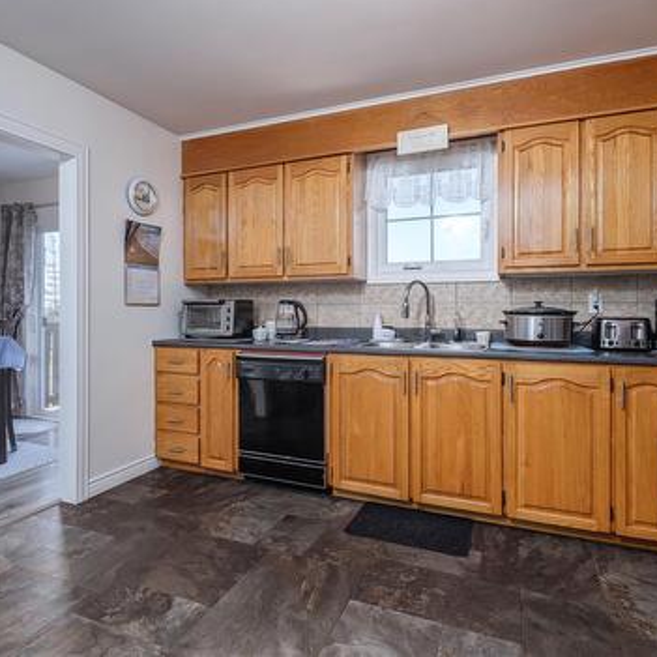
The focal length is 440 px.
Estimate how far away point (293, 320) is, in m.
3.155
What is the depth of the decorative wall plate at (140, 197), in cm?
296.7
